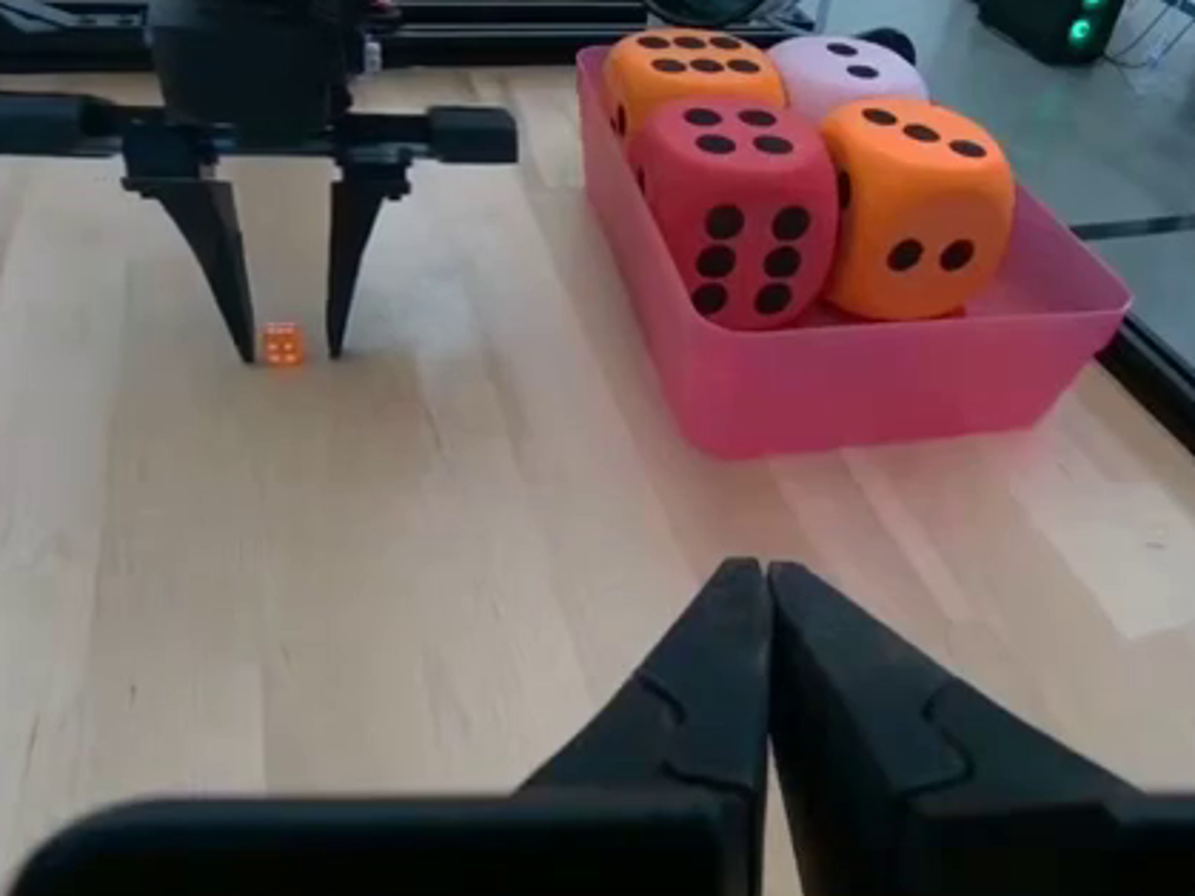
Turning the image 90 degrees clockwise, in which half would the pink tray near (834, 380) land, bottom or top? bottom
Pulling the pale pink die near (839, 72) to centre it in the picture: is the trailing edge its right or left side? right
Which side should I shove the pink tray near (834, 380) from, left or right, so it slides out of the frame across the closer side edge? left
